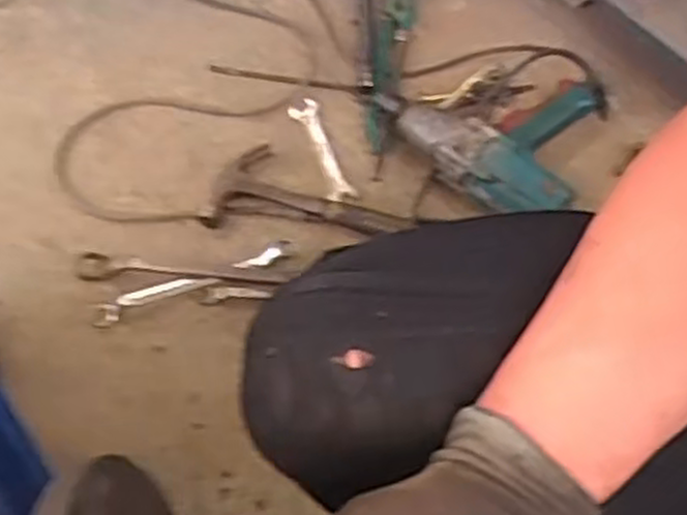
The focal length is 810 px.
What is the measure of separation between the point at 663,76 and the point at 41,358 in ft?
2.794

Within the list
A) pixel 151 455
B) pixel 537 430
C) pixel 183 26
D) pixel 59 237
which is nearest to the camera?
pixel 537 430

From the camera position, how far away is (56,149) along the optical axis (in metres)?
1.074

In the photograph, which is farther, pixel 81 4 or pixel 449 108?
pixel 81 4

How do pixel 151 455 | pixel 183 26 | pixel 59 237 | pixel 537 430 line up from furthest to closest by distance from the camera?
pixel 183 26
pixel 59 237
pixel 151 455
pixel 537 430

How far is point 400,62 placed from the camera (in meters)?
1.102

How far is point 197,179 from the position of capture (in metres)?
1.059

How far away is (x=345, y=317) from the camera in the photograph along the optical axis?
0.440 metres

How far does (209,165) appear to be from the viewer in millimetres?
1064

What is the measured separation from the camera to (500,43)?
1.101 m

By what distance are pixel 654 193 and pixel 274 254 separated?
0.622 meters

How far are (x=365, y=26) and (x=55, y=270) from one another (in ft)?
1.749

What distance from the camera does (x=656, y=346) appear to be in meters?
0.385

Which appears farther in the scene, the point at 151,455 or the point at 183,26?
the point at 183,26

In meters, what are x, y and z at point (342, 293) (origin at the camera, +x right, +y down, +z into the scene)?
(0.000, 0.019, 0.449)

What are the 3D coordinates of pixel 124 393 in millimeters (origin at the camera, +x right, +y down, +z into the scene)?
(-241, 149, 920)

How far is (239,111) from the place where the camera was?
1.095m

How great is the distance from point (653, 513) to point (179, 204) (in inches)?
28.75

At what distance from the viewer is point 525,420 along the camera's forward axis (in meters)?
0.382

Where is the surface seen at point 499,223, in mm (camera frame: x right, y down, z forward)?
(95, -21, 491)

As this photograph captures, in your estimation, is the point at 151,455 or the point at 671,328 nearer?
the point at 671,328

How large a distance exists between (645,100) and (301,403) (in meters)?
0.784

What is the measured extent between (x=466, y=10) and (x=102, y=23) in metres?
0.529
